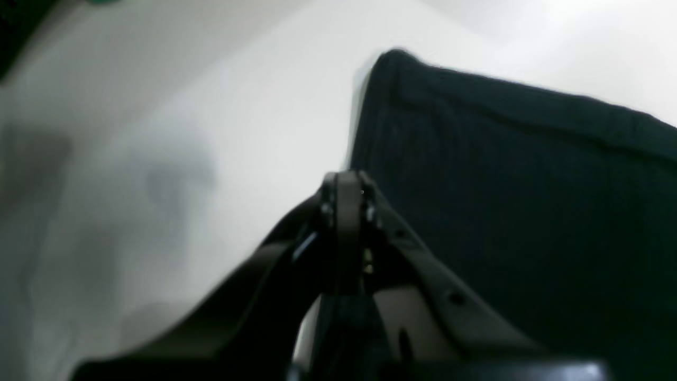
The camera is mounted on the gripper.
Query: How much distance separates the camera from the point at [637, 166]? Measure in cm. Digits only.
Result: 21.4
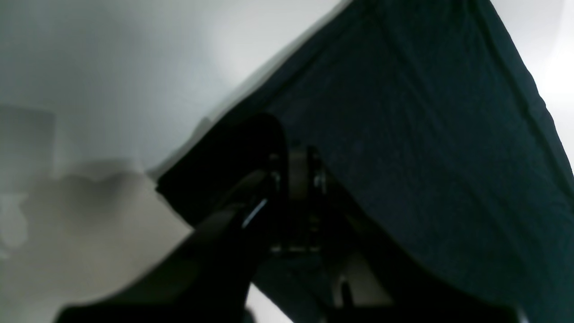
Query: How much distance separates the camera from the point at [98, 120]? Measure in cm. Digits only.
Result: 12.7
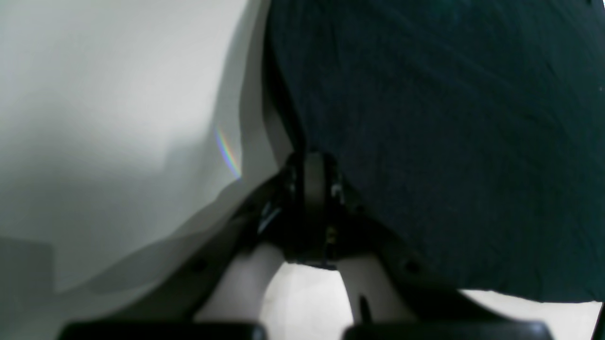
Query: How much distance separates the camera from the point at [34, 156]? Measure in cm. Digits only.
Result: 8.7
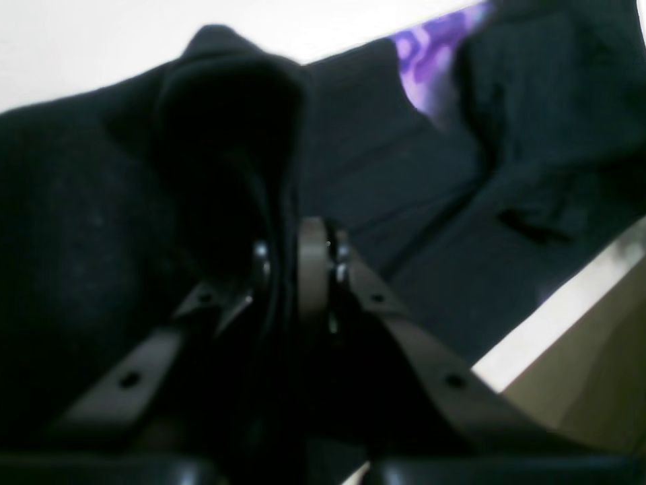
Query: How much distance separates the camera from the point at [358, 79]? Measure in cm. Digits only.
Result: 19.4
